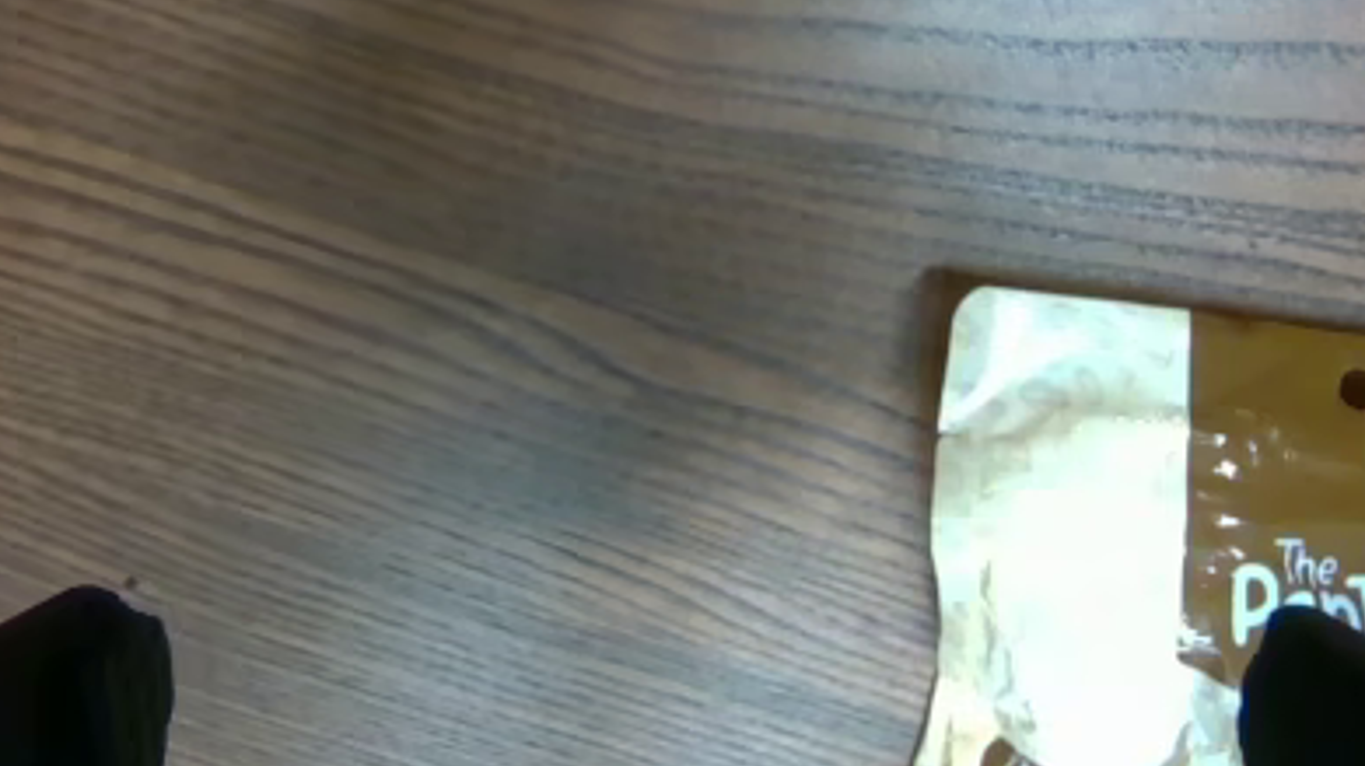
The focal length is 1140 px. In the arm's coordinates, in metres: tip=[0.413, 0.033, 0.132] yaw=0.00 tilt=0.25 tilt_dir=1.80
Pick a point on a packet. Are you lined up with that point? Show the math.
Packet: pixel (1216, 466)
Where the gripper would land: (731, 275)
Error right in the image ≈ 0.099 m
Error up in the image ≈ -0.037 m
Image right, in the arm's axes = (cos(yaw), sin(yaw)) = (cos(0.00), sin(0.00)) = (1.000, 0.000)
Image up, in the arm's axes = (-sin(yaw), cos(yaw)) = (0.000, 1.000)
Move = error right × image right + error up × image up = 0.099 × (1.000, 0.000) + (-0.037) × (0.000, 1.000) = (0.099, -0.037) m
Target = tip + move = (0.413, 0.033) + (0.099, -0.037) = (0.512, -0.004) m
Distance to move = √(0.099² + (-0.037)²) = 0.106 m
Lined up (within 0.02 m)? 0.106 ≥ 0.02, so no
